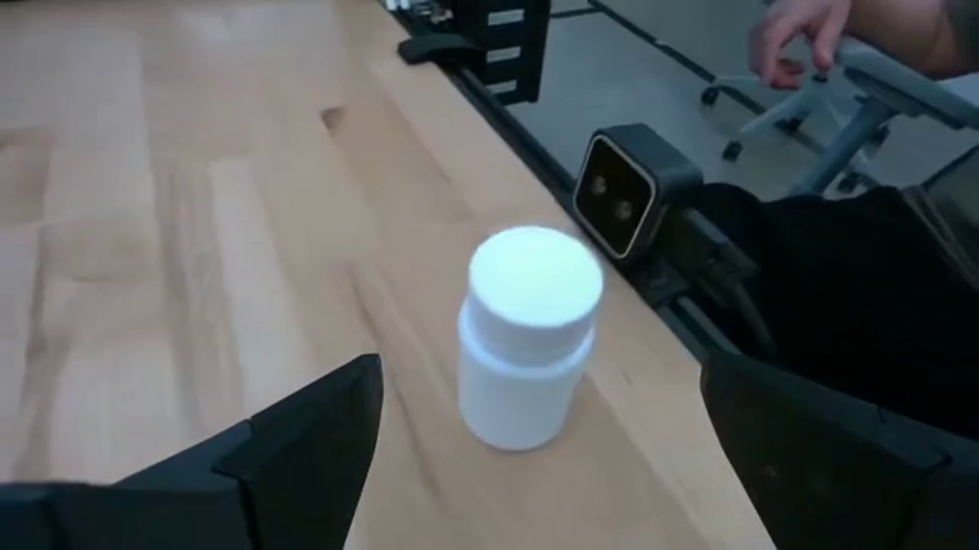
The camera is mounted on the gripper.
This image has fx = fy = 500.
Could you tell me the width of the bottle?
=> 3.8 cm
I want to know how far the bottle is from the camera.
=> 12.3 cm
